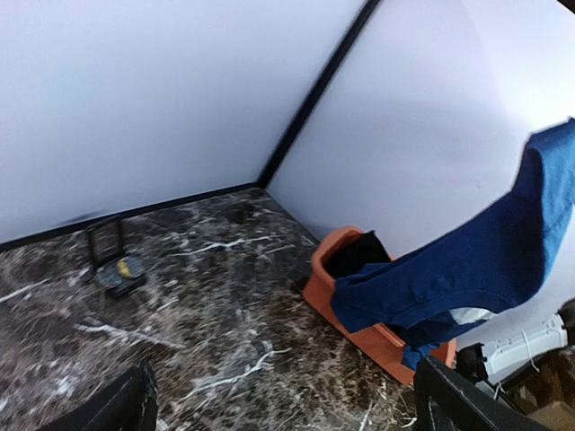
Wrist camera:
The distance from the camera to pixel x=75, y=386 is 29 centimetres.
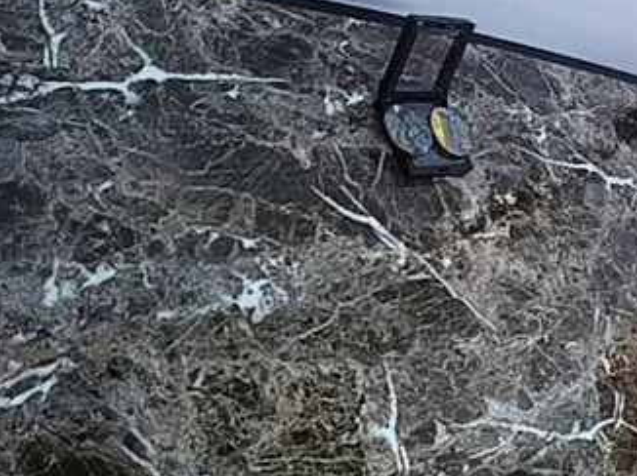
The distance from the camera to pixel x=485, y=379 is 46 centimetres.
